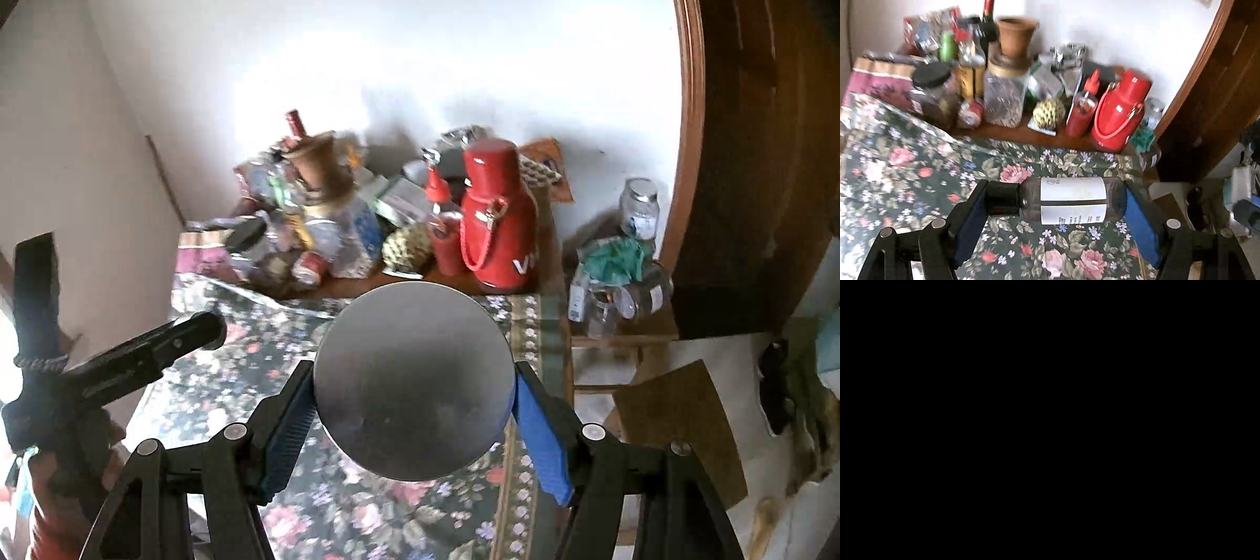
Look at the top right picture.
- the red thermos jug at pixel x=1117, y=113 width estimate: 10.3 cm
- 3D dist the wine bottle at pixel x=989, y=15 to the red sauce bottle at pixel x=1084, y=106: 32.6 cm
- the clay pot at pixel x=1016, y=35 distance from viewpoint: 33.9 cm
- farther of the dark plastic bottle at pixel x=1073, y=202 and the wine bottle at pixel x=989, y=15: the wine bottle
